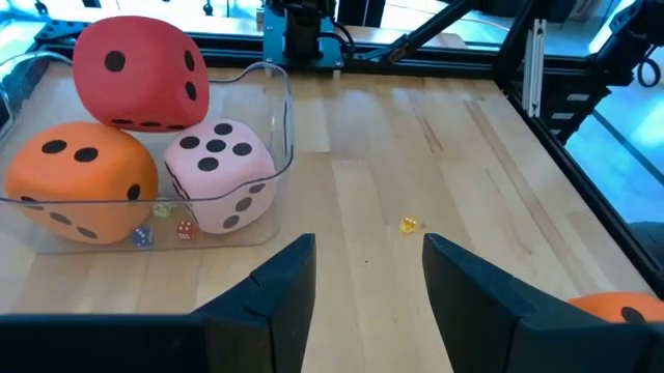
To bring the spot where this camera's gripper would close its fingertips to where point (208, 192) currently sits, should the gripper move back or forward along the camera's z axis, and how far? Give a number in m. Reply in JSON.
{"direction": "forward", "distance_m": 0.176}

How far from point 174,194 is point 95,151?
0.08m

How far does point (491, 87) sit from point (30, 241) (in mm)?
669

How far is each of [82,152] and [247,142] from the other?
13.3cm

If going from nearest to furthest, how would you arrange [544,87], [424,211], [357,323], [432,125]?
1. [357,323]
2. [424,211]
3. [432,125]
4. [544,87]

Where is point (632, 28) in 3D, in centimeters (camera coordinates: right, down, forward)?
(54.8, -30.0, 61.5)

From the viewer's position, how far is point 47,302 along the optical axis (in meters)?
0.26

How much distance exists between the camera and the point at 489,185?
425mm

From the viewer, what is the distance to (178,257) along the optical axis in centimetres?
30.4

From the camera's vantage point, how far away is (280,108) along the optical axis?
49.1 cm

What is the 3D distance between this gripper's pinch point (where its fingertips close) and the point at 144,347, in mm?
79

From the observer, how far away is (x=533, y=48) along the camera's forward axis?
22.04 inches

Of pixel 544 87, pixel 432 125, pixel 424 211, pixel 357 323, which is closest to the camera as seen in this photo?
pixel 357 323

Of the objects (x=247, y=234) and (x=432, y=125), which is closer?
(x=247, y=234)

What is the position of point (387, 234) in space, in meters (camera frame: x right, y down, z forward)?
(0.055, 0.046, 0.353)

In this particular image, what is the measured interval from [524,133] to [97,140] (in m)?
0.55

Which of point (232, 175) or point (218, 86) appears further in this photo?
point (218, 86)

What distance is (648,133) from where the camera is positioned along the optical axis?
83.55 inches

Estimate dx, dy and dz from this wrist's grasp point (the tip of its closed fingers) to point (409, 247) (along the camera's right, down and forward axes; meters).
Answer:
(0.066, 0.039, 0.237)

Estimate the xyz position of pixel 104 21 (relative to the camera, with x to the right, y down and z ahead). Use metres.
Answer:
(-0.186, -0.136, 0.267)

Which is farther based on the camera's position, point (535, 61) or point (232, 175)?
point (535, 61)

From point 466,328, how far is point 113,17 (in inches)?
13.08

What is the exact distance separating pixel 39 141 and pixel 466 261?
1.124 feet

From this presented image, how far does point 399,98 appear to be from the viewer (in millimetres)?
536

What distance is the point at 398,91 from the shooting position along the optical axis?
0.55 metres

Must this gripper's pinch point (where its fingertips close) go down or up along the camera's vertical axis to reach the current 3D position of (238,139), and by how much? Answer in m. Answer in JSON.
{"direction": "up", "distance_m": 0.068}

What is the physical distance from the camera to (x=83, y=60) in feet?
0.88
